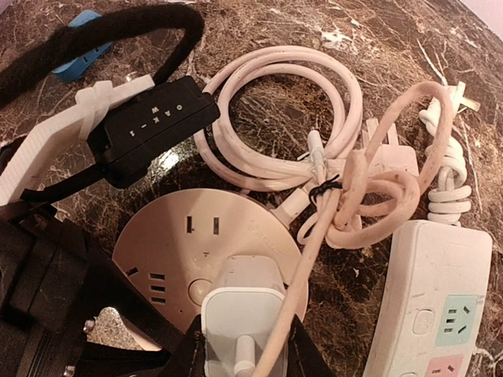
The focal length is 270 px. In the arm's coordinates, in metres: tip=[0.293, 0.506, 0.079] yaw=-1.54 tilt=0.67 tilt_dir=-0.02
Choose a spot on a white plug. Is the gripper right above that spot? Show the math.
White plug: at (244, 310)
Where the gripper would land: (245, 325)
Error right in the picture ≈ -0.001 m
Error up in the picture ≈ 0.010 m
Picture right, in the arm's axes = (cos(yaw), sin(yaw)) = (cos(-1.54), sin(-1.54)) = (0.031, -1.000)
Picture up, in the arm's axes = (-sin(yaw), cos(yaw)) = (1.000, 0.031)
Move = error right × picture right + error up × picture up = -0.001 × (0.031, -1.000) + 0.010 × (1.000, 0.031) = (0.010, 0.001) m
Goal = tip + move = (0.293, 0.506) + (0.010, 0.001) = (0.303, 0.507) m
Length of the move = √(0.010² + 0.001²) = 0.010 m
Lined up (within 0.02 m)? 0.010 < 0.02, so yes
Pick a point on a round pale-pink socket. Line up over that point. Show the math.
Round pale-pink socket: at (178, 243)
Where the gripper would land: (245, 325)
Error right in the picture ≈ -0.032 m
Error up in the picture ≈ 0.032 m
Picture right, in the arm's axes = (cos(yaw), sin(yaw)) = (cos(-1.54), sin(-1.54)) = (0.031, -1.000)
Picture up, in the arm's axes = (-sin(yaw), cos(yaw)) = (1.000, 0.031)
Move = error right × picture right + error up × picture up = -0.032 × (0.031, -1.000) + 0.032 × (1.000, 0.031) = (0.031, 0.033) m
Goal = tip + move = (0.293, 0.506) + (0.031, 0.033) = (0.324, 0.539) m
Length of the move = √(0.031² + 0.033²) = 0.045 m
Already lined up (within 0.02 m)? 0.045 ≥ 0.02, so no
